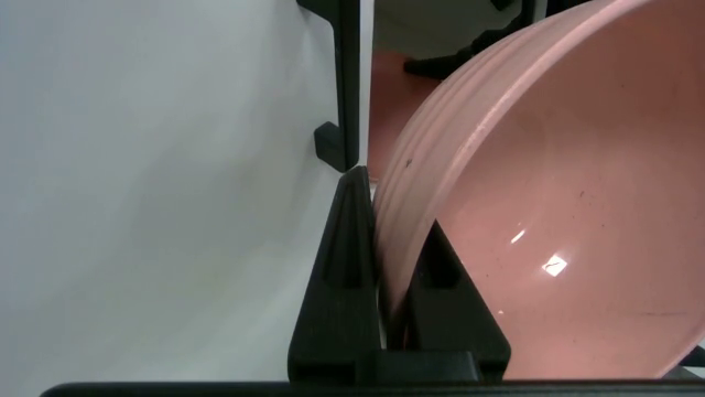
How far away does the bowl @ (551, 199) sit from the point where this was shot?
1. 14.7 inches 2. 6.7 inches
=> 2.
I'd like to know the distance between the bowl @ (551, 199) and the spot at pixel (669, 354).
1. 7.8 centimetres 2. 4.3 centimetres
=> 1.
